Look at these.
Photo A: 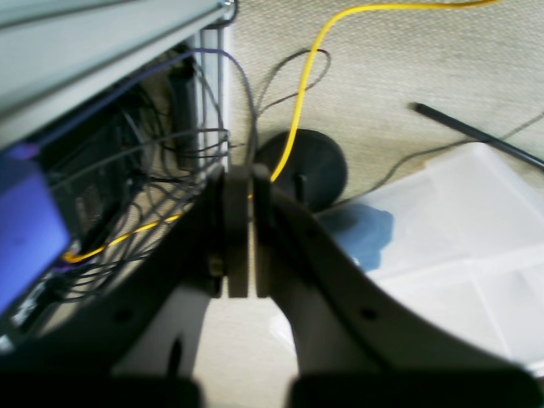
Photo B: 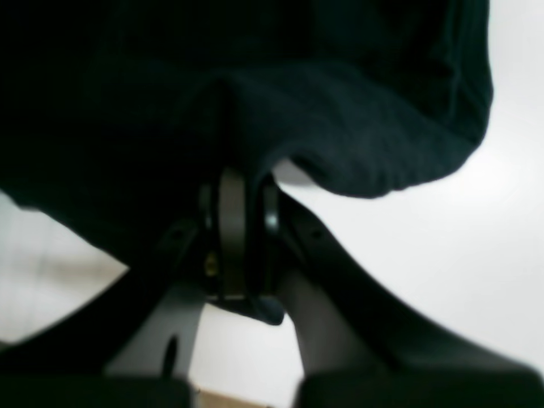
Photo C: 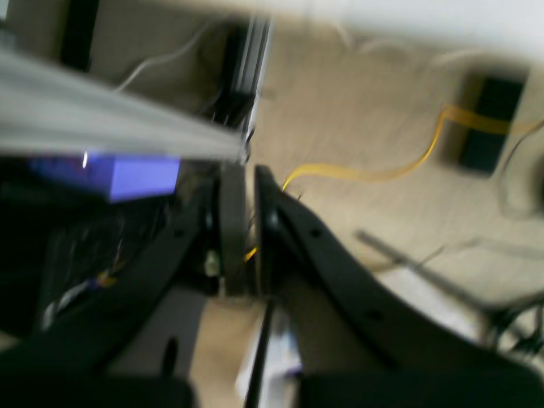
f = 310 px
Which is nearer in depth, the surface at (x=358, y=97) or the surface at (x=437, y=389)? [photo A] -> The surface at (x=437, y=389)
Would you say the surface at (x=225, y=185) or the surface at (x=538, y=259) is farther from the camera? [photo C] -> The surface at (x=538, y=259)
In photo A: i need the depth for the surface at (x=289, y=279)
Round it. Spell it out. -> Eight centimetres
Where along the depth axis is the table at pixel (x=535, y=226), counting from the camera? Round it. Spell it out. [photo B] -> Twenty-one centimetres
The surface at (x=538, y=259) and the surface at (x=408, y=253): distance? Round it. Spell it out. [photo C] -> Twenty-eight centimetres
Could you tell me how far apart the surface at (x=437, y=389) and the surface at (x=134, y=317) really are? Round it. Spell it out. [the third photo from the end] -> Five centimetres
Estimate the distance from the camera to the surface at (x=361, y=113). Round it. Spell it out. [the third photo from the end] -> Sixty-three centimetres
